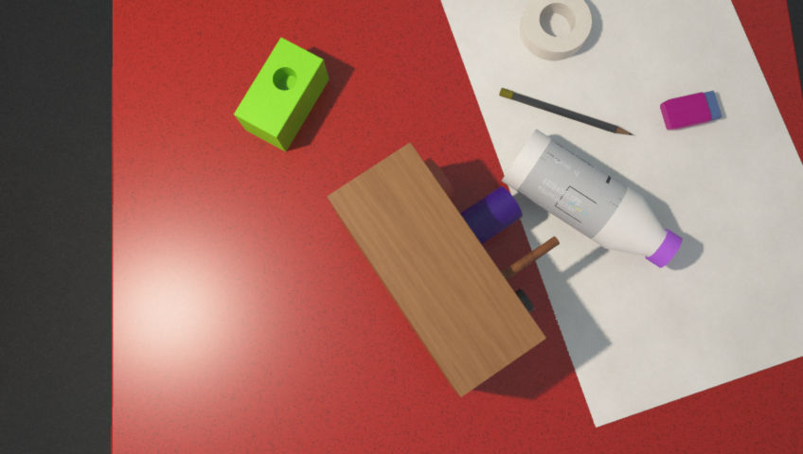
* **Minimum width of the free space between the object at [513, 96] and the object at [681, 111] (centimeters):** 3.1
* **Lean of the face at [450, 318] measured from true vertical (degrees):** 90
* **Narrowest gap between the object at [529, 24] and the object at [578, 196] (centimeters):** 7.5
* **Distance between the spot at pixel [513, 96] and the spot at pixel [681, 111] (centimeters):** 14.5
